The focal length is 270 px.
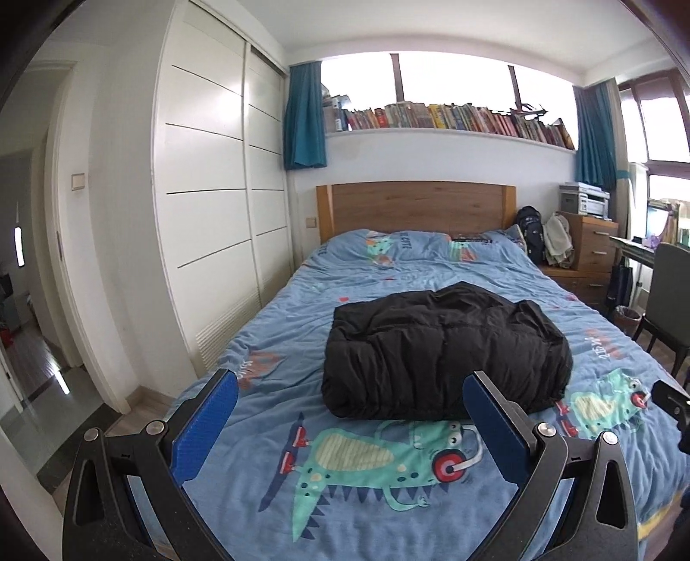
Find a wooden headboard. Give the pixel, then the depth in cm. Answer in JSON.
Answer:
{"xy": [416, 207], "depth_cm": 180.1}

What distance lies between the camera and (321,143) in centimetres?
173.9

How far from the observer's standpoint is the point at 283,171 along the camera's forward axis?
73.76 inches

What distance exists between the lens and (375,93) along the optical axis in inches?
65.57

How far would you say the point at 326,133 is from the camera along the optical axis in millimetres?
1754

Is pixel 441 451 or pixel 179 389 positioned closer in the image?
pixel 441 451

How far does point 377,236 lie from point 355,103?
112.5 cm

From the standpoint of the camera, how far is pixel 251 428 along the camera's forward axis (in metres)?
0.45

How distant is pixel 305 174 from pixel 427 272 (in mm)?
1253

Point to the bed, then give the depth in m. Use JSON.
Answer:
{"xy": [431, 496], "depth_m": 0.306}

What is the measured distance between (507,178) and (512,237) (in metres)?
0.46

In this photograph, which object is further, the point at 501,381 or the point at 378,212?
the point at 378,212

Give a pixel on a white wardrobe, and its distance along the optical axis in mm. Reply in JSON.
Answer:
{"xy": [215, 215], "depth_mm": 1079}

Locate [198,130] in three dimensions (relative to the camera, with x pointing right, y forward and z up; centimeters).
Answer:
(-65.1, 85.2, 69.8)

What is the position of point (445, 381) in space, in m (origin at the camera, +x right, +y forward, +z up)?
(0.160, 0.409, -0.148)

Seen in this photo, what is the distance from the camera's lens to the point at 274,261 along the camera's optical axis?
1780 millimetres

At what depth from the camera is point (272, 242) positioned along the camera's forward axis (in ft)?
5.68

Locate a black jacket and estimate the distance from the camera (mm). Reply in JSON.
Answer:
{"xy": [443, 350], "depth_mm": 443}

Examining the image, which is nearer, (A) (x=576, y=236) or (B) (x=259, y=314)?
(B) (x=259, y=314)

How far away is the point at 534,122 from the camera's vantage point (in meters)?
1.38

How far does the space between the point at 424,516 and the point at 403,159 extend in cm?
195.5
